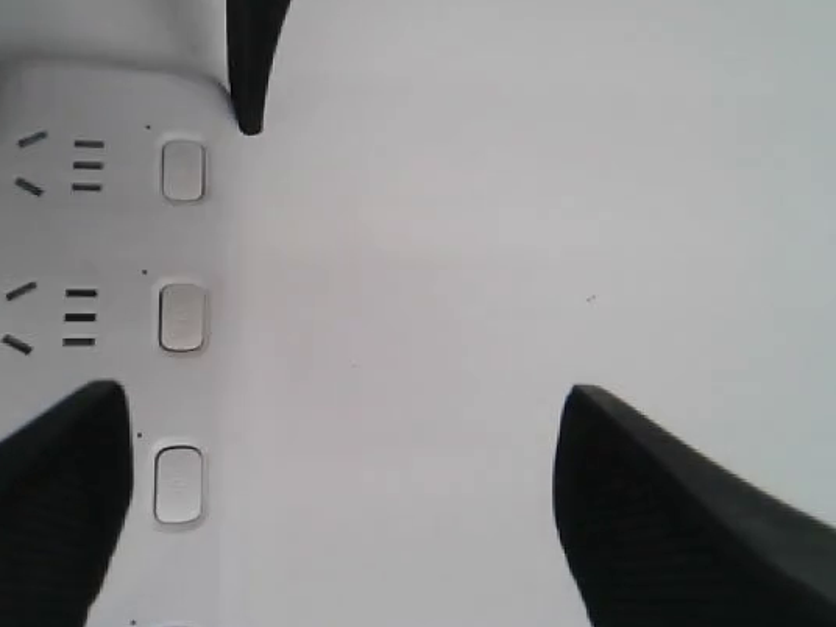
From the middle of the image, which direction, right or left, should a sideways sweep go so that it reaches the border having never met the power strip?
=> Right.
Sweeping a ruler's edge top-to-bottom across the picture, which object does it meet first, the switch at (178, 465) or the power strip?
=> The power strip.
For the power strip to be kept by the crop, which half of the frame should be trimmed off, left or right?
=> Right.
